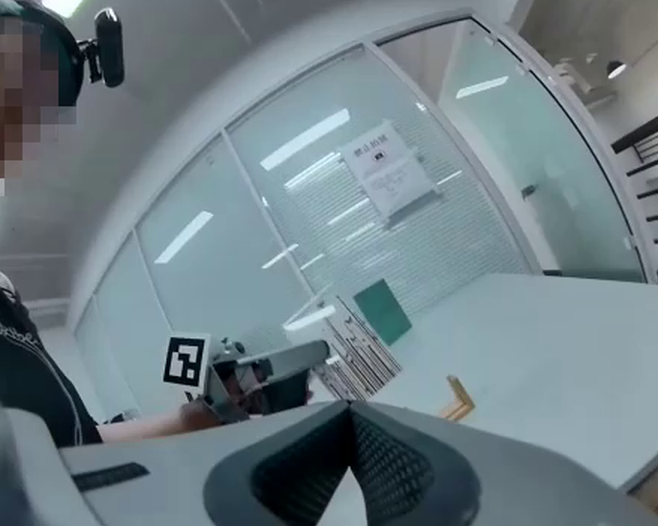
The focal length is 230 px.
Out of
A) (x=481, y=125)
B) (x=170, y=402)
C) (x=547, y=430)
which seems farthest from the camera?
(x=170, y=402)

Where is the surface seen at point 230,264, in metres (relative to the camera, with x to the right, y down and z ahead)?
(-0.616, 0.001, 1.381)

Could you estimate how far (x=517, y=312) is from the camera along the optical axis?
45.3cm

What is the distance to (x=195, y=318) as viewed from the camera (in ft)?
4.738

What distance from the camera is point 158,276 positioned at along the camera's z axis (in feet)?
5.122

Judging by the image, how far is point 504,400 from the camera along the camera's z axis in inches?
9.44

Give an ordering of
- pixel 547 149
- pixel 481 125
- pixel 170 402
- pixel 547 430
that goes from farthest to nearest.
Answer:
pixel 170 402
pixel 481 125
pixel 547 149
pixel 547 430

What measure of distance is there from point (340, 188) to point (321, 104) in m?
0.588

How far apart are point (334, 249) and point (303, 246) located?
0.179 metres

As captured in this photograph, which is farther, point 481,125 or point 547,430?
point 481,125

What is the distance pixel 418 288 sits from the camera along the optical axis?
1087 mm

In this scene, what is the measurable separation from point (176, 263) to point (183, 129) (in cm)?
107.3

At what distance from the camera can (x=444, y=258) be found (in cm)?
106.2

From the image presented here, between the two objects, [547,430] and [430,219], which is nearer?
[547,430]

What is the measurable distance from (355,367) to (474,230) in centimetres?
109.8

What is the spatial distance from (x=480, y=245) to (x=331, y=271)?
795 mm

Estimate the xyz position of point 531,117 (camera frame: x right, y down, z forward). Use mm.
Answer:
(1234, -987, 1006)

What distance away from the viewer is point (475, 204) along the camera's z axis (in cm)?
103.2

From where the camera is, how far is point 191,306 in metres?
1.457

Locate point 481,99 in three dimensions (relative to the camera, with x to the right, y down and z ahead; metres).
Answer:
(0.976, -1.143, 1.177)

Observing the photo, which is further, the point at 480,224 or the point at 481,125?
the point at 481,125

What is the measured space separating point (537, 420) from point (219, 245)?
1.595m

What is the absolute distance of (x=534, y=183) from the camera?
103.8 centimetres
